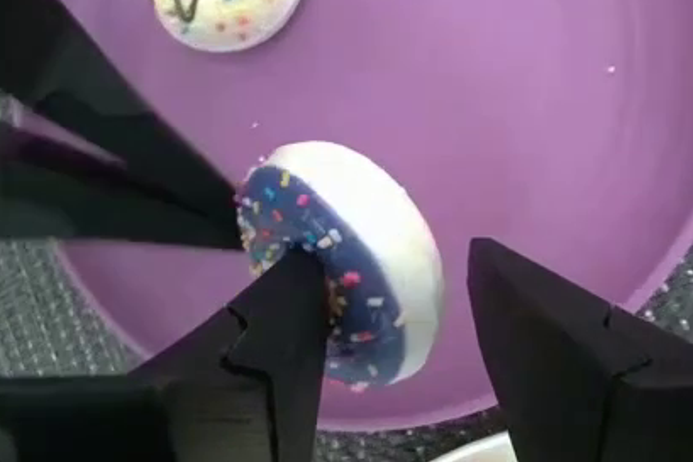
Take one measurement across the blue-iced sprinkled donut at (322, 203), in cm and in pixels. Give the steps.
Actual size ≈ 4.4 cm
Opposite edges: (276, 153), (423, 364)
Size in pixels = √((423 - 276)² + (364 - 153)²) = 257 px
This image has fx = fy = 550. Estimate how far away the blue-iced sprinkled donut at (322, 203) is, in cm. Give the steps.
Distance from the camera = focal length × actual size / size in pixels = 550 × 4.4 / 257 = 9.4 cm
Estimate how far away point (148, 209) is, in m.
0.105
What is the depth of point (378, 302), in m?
0.087
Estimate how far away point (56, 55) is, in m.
0.090
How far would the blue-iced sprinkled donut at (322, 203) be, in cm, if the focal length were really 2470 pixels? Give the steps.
Distance from the camera = focal length × actual size / size in pixels = 2470 × 4.4 / 257 = 42.3 cm
